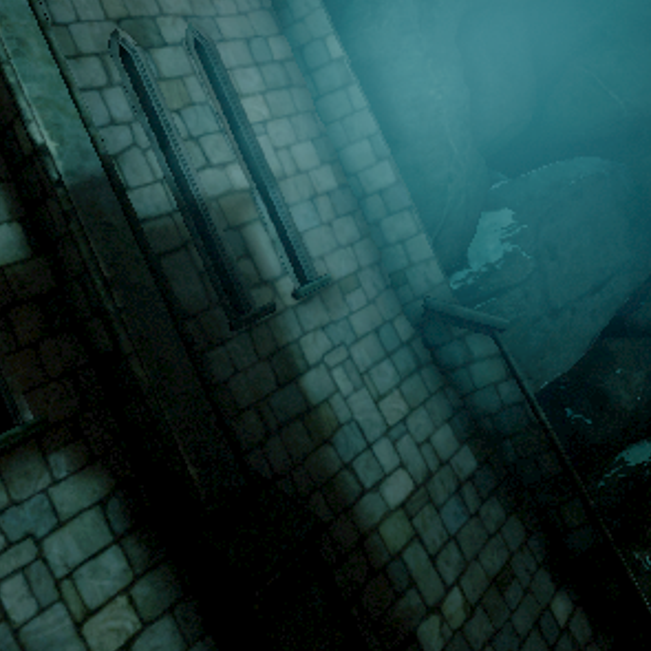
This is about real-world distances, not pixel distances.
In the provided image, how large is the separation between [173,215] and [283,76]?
8.38ft

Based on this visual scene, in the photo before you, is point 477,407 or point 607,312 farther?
point 607,312

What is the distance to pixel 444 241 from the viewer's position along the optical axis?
10181 millimetres

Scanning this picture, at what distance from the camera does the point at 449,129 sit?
30.8 ft

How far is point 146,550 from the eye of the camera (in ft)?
18.9

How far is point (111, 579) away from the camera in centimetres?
552

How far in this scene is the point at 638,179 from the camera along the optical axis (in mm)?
14068

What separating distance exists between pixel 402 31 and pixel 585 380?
8.44 m

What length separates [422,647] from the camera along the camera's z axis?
7.17m

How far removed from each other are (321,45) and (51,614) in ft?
21.4

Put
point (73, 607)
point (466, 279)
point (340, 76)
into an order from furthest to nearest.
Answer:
point (466, 279) > point (340, 76) > point (73, 607)

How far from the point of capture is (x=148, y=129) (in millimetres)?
6612

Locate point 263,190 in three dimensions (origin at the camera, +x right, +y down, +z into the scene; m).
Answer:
(-0.69, -1.50, 7.59)

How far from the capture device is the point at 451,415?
27.9 feet

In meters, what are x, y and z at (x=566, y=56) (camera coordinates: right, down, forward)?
(4.33, -4.92, 12.51)

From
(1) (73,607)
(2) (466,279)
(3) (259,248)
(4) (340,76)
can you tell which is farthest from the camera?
(2) (466,279)

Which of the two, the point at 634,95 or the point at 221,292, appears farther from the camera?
the point at 634,95

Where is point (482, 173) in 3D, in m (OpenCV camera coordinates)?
(2.31, -2.31, 10.41)

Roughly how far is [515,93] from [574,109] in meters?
2.97

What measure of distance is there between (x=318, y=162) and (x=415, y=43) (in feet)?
8.42

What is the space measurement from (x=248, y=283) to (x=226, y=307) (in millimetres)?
405

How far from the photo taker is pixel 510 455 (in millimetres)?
8767

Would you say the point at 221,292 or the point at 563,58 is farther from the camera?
the point at 563,58
